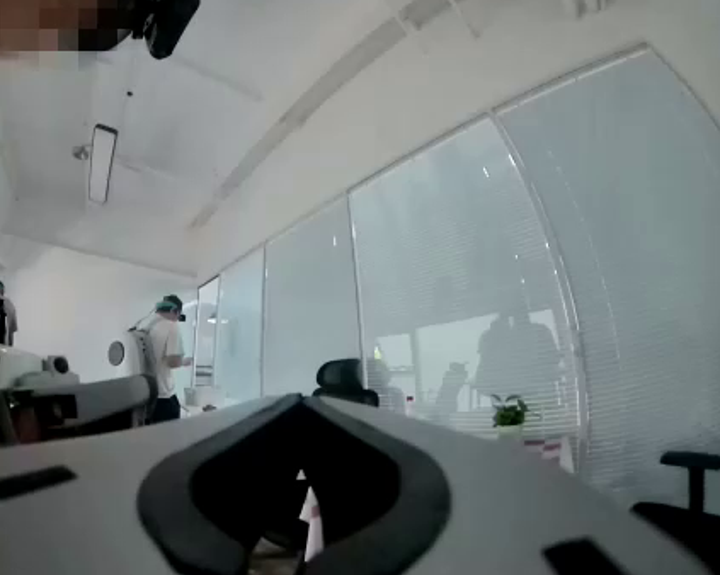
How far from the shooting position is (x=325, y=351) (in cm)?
174.9

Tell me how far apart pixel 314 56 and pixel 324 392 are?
258.0 centimetres

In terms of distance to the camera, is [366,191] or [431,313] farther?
[366,191]

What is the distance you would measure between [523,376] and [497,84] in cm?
156.7

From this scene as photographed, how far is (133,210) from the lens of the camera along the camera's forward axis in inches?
114.97

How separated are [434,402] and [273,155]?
2.888 meters

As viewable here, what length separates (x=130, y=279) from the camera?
2797 millimetres

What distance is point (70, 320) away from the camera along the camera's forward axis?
205.4 centimetres

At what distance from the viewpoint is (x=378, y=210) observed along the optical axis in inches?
65.86

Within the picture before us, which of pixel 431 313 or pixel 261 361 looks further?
pixel 261 361

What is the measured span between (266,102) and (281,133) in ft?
1.491

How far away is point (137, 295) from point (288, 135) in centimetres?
307.5

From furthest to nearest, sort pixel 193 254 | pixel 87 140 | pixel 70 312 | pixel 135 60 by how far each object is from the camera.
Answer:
1. pixel 193 254
2. pixel 70 312
3. pixel 87 140
4. pixel 135 60

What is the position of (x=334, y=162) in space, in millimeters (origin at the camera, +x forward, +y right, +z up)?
(1992, -187, 1041)

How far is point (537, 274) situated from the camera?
108.3cm

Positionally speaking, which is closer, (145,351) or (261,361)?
(145,351)

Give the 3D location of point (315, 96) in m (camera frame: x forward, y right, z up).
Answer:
(2.085, -0.359, 1.848)

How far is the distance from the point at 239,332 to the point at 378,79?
9.128ft

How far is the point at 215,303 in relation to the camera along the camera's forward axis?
119.75 inches

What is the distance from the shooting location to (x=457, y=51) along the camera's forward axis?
1386 mm

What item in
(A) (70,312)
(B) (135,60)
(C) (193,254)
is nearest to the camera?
(B) (135,60)

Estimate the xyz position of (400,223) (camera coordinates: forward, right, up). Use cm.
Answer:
(155.7, 25.5, 38.6)

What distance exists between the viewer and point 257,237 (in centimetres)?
255.8
